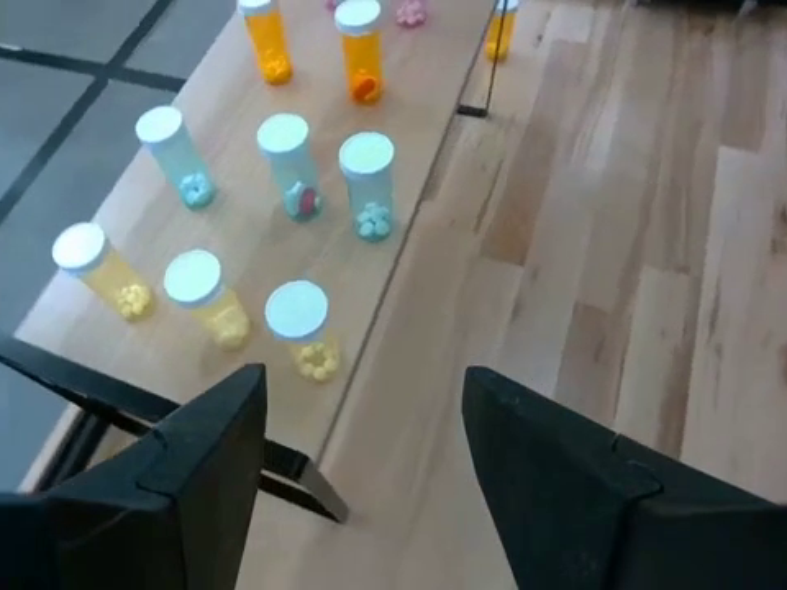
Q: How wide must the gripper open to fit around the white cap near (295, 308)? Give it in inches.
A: Roughly 1.0 inches.
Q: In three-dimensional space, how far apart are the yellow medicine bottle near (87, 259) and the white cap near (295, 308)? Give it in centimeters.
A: Around 10.7 centimeters.
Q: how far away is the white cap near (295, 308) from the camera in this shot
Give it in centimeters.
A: Its depth is about 22.1 centimeters.
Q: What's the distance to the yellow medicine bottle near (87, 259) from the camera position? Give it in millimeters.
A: I'd estimate 250 millimeters.
